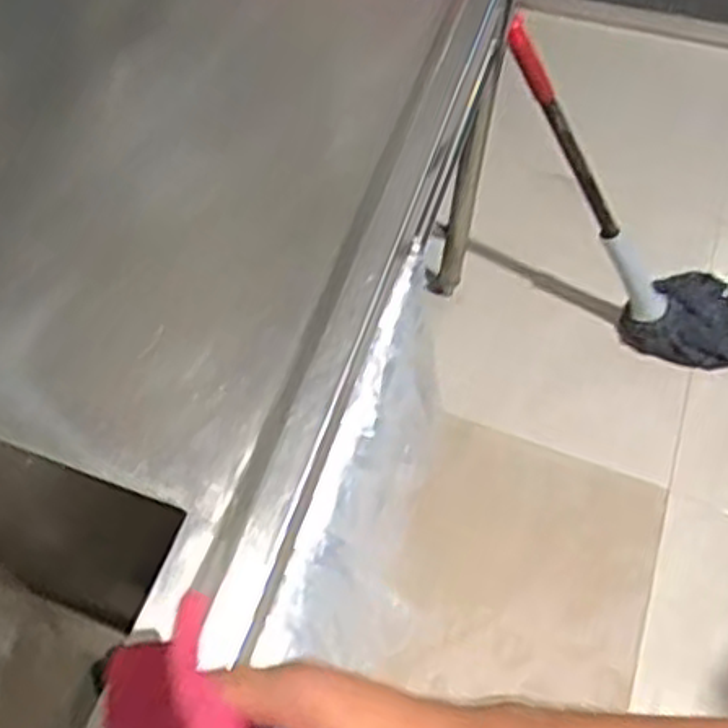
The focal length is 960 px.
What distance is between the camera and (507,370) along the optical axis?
5.584ft

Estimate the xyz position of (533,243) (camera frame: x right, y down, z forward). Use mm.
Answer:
(323, -233, 1846)

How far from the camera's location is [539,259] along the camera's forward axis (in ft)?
6.10

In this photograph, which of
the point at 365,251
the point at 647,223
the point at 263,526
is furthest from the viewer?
the point at 647,223

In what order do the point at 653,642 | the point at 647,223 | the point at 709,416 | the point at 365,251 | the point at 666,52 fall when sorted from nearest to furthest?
the point at 365,251 < the point at 653,642 < the point at 709,416 < the point at 647,223 < the point at 666,52

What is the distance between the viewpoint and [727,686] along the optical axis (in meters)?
1.47

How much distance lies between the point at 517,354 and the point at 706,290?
39.8cm

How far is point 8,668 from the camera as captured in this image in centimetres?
82.1

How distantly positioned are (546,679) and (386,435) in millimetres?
467

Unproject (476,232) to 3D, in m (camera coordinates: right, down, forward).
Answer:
(0.217, -0.258, 1.859)

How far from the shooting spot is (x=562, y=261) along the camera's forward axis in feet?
6.04

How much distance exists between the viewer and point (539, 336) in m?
1.75

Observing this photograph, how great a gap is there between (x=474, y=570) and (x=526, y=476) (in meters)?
0.19

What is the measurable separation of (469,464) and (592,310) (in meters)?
0.44

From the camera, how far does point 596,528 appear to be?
1.59 m

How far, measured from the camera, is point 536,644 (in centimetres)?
134.9

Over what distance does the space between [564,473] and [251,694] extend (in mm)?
1254

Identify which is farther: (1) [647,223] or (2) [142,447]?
(1) [647,223]

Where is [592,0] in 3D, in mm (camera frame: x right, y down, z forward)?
(615, -977, 2524)

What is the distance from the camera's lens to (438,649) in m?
1.23

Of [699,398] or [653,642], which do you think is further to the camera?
[699,398]

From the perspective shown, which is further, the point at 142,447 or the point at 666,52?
the point at 666,52

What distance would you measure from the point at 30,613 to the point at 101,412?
32.1cm
